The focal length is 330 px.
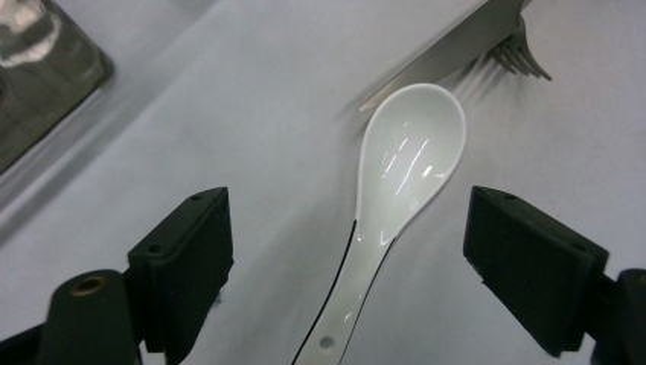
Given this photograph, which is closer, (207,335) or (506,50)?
(207,335)

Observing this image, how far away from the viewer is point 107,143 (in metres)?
0.153

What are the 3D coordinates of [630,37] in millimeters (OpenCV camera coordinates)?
(167, -79, 179)

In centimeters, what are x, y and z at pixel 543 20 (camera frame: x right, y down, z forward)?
(12.0, -8.9, 17.9)

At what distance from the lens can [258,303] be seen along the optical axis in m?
0.142

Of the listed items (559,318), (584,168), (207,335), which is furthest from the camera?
(584,168)

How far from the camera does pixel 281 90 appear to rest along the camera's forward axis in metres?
0.163

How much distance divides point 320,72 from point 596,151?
144 millimetres

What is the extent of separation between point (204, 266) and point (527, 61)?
18.5cm

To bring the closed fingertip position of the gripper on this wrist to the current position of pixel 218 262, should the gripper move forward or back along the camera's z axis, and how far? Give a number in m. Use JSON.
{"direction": "back", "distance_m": 0.028}

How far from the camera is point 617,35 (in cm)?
17.9

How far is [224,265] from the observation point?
90 millimetres

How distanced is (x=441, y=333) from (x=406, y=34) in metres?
0.147

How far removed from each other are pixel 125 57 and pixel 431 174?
0.159 meters

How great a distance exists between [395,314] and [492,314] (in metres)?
0.044

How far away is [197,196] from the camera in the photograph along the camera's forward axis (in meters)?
0.090

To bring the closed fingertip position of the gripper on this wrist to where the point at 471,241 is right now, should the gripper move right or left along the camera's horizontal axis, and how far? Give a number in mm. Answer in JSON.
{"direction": "right", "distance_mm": 34}

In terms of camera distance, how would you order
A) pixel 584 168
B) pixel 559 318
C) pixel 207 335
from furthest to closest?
pixel 584 168
pixel 207 335
pixel 559 318

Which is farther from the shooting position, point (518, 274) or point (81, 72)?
point (81, 72)

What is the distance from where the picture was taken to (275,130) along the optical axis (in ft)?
0.520

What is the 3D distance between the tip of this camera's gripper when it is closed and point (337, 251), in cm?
4.2

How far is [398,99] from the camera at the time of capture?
15.1 centimetres

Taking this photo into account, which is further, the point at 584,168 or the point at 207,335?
the point at 584,168

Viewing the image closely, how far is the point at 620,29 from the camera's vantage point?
180 millimetres

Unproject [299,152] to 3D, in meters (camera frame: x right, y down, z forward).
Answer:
(-0.011, -0.014, 0.157)

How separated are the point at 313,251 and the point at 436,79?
0.105 meters

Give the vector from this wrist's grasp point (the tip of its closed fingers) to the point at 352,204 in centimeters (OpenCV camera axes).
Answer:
(0.4, 0.3, 4.0)
